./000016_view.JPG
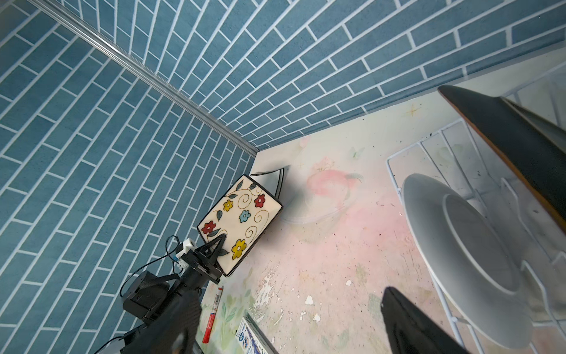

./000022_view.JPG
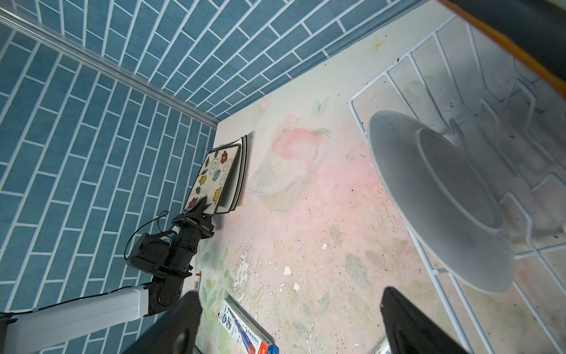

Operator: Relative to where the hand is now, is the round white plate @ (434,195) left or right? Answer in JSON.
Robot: {"result": "right"}
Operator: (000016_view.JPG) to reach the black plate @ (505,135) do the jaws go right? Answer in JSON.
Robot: {"result": true}
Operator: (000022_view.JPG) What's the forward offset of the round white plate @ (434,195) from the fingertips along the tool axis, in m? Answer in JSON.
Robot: {"result_m": 0.069}
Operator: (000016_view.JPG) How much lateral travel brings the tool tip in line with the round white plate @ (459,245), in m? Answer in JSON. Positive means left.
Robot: {"left_m": -0.171}
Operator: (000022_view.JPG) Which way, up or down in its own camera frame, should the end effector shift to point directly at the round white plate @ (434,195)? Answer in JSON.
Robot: {"result": "up"}
